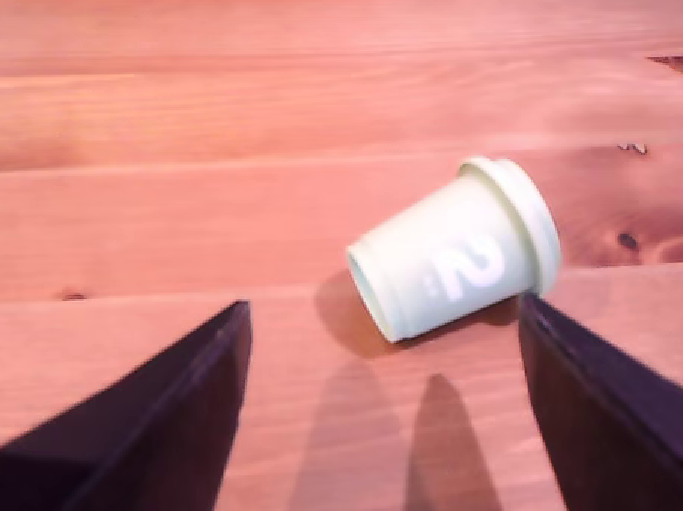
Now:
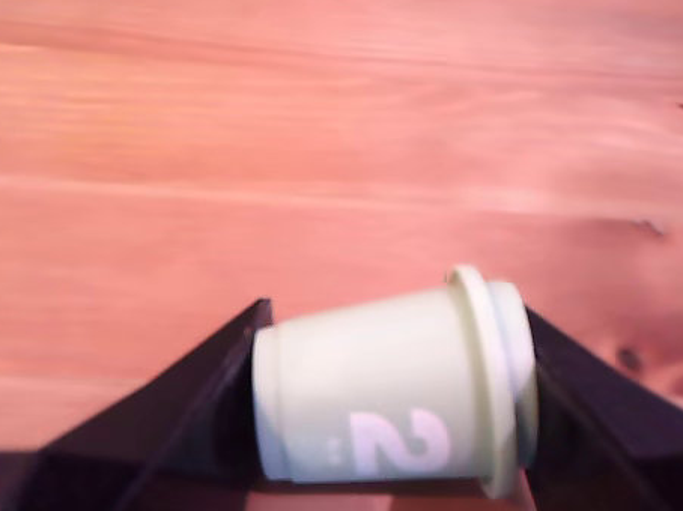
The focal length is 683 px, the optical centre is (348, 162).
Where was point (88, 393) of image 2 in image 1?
[229, 301]
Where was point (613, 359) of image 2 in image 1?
[614, 243]
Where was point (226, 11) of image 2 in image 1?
[271, 30]
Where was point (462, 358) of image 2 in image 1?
[500, 219]
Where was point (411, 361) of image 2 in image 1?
[464, 226]
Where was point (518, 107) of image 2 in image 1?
[517, 74]
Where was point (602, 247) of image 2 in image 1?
[598, 166]
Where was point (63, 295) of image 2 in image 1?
[195, 241]
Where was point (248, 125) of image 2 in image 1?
[307, 111]
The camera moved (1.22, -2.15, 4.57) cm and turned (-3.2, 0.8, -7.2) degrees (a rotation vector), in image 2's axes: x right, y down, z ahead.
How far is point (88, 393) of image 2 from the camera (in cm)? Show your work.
Same point in image 1: (229, 301)
Lens distortion: small
Corrected for the turn = (229, 301) rotated by (3.2, -0.8, 7.2) degrees = (206, 246)
Parallax in y = 246 - 393 = -147 px
Pixels from centre = 246 - 162 = 84 px
Depth = (focal length * move down - pixels from centre * move ahead) / parallax = (683 * (-2.15) - 84 * 4.57) / (-147) = (-1468.45 - 383.88) / (-147) = -1852.33 / (-147) = 12.6 cm
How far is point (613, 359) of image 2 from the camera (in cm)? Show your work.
Same point in image 1: (614, 243)
Lens distortion: small
Corrected for the turn = (614, 243) rotated by (3.2, -0.8, 7.2) degrees = (592, 236)
Parallax in y = 236 - 359 = -123 px
Pixels from centre = 236 - 162 = 74 px
Depth = (focal length * move down - pixels from centre * move ahead) / parallax = (683 * (-2.15) - 74 * 4.57) / (-123) = (-1468.45 - 338.18) / (-123) = -1806.63 / (-123) = 14.7 cm
